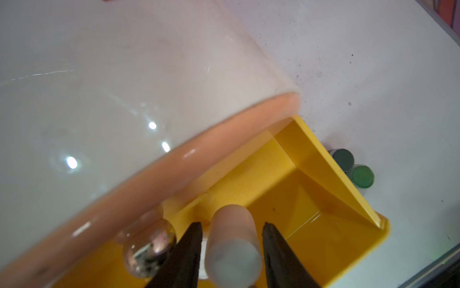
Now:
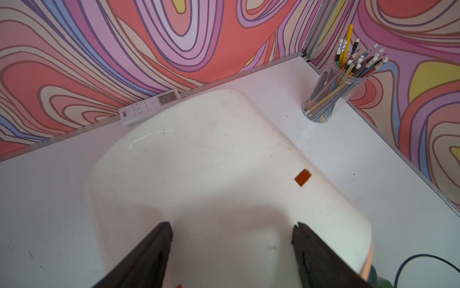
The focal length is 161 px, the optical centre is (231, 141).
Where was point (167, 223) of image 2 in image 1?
moved
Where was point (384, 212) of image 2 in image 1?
[386, 97]
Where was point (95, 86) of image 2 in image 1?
out of view
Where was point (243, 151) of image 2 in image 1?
out of view
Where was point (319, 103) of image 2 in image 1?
out of view
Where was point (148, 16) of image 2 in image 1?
out of view
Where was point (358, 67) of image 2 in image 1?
out of view
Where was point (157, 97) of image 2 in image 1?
out of view
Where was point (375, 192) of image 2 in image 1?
[379, 74]
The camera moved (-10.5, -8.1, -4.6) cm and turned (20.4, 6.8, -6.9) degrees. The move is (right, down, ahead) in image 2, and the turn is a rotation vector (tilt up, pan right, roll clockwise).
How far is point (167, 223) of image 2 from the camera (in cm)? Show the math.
In image 1: it moved, so can't triangulate
Depth ≈ 9.5 cm
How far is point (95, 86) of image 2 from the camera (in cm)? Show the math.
In image 1: out of view, so can't triangulate
Depth ≈ 36.4 cm
